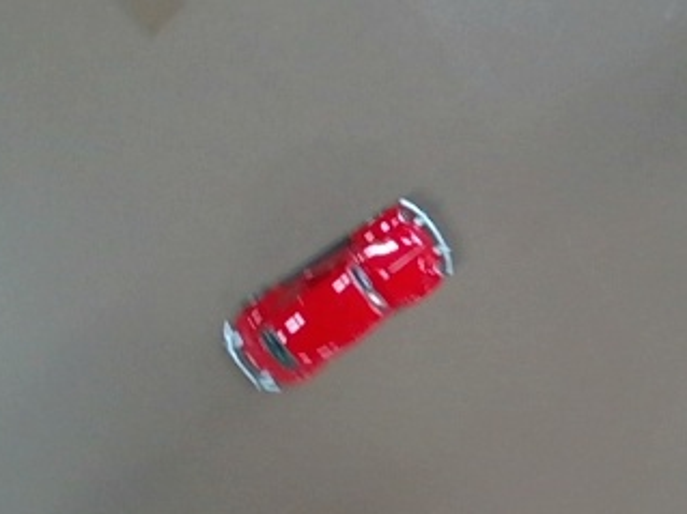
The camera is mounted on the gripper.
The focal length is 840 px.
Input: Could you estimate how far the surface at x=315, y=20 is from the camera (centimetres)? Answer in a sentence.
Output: The range from the camera to the surface at x=315, y=20 is 39.5 centimetres.
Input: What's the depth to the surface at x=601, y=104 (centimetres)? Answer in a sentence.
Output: The camera sees the surface at x=601, y=104 at a depth of 40.7 centimetres.
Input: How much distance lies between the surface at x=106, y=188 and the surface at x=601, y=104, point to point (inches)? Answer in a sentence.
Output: In the real scene, the surface at x=106, y=188 and the surface at x=601, y=104 are separated by 9.4 inches, point to point.
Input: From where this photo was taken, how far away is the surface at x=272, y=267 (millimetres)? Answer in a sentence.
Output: The surface at x=272, y=267 is at a depth of 413 millimetres.
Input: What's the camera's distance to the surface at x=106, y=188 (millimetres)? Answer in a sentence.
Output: The surface at x=106, y=188 has a depth from the camera of 403 millimetres.
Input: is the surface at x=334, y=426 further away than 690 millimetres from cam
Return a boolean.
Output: false
